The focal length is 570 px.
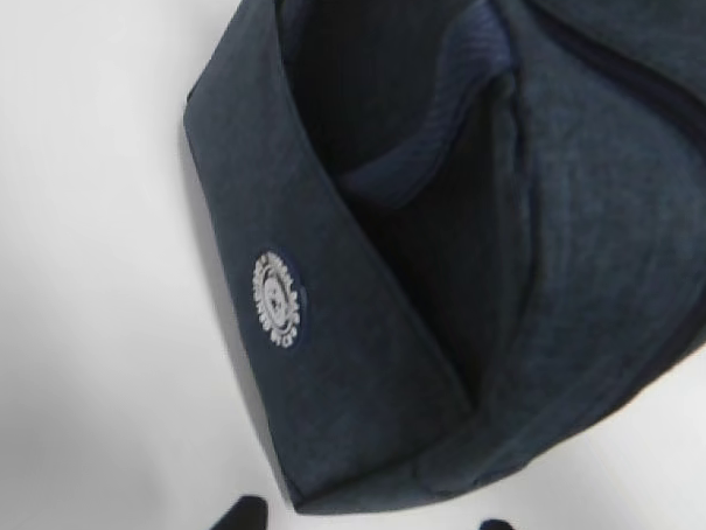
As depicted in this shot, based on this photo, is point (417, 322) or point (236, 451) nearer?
point (417, 322)

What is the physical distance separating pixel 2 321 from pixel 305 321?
144 millimetres

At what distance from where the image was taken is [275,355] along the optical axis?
226 mm

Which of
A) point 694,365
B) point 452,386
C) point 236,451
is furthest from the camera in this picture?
point 694,365

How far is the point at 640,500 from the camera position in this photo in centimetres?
28.3

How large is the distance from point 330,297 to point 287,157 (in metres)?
0.051

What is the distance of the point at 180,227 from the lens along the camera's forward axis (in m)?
0.300

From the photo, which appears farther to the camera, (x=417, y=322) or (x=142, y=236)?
(x=142, y=236)

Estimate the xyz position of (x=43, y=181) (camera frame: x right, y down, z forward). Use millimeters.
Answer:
(-156, -42, 294)

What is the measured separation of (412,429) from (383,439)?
0.051 ft

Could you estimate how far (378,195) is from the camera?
160mm

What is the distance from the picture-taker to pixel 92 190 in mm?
298

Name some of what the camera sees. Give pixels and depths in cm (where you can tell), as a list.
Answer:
- round white emblem [278, 301]: 21.7 cm
- bag [455, 277]

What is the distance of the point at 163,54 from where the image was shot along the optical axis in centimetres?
36.0

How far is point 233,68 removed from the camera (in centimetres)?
22.9

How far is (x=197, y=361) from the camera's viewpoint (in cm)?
26.7

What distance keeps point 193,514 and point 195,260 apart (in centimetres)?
11.7

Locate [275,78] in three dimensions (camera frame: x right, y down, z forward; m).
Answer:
(-0.027, -0.065, 0.198)
